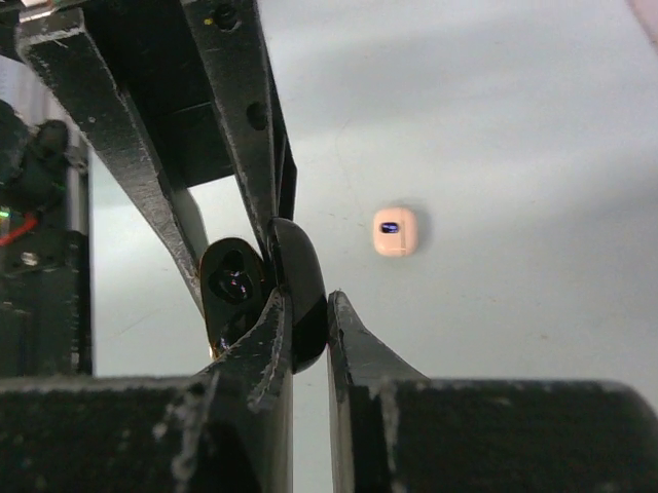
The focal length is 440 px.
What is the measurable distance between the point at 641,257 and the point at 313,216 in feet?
1.12

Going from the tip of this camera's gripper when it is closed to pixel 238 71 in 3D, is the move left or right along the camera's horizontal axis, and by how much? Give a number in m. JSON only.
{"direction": "left", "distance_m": 0.025}

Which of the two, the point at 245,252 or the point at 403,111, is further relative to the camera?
the point at 403,111

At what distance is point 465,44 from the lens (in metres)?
0.56

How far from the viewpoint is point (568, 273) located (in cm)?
45.6

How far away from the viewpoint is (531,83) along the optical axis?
0.54m

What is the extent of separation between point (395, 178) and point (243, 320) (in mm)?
384

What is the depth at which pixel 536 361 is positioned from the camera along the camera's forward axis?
429mm

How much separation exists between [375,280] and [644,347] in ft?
0.86

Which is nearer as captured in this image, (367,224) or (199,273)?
(199,273)

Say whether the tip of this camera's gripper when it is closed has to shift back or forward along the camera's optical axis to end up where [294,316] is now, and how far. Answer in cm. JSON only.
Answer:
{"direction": "back", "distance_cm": 3.6}

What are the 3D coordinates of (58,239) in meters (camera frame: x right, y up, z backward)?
(-0.312, 0.008, -0.494)

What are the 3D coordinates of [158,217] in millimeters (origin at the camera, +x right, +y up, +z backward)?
(-62, 11, -158)

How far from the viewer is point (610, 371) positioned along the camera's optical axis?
422mm

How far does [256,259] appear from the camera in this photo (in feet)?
0.53

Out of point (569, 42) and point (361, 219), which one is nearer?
point (361, 219)

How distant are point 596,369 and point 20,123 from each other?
2.030 ft

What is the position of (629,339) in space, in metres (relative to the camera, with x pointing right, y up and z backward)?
(0.289, -0.090, -0.431)

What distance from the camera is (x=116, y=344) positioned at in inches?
18.09

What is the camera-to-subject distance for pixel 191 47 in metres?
0.15

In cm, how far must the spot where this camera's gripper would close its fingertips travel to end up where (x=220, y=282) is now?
3.4

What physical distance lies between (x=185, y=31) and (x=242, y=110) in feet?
0.10

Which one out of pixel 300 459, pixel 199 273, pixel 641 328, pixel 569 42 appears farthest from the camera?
pixel 569 42

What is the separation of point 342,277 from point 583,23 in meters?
0.45

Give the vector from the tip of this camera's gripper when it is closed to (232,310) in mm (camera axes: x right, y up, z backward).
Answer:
(-28, -4, -2)

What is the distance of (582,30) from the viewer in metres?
0.56

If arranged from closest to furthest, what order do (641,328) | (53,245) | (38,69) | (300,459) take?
(300,459)
(38,69)
(641,328)
(53,245)
